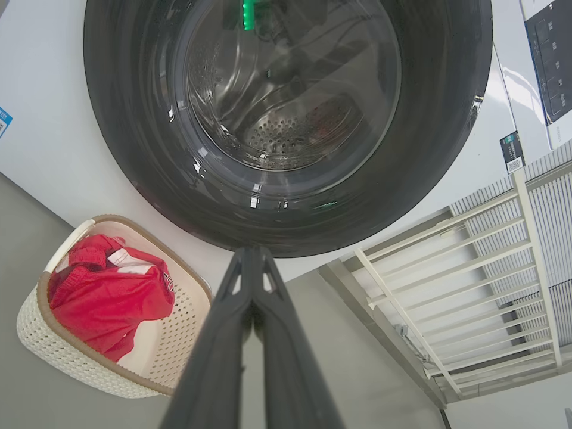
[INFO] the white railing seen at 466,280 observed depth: 180.2 cm
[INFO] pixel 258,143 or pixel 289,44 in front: pixel 289,44
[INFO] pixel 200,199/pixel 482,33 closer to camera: pixel 482,33
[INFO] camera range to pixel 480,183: 44.3 cm
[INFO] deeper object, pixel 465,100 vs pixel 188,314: pixel 188,314
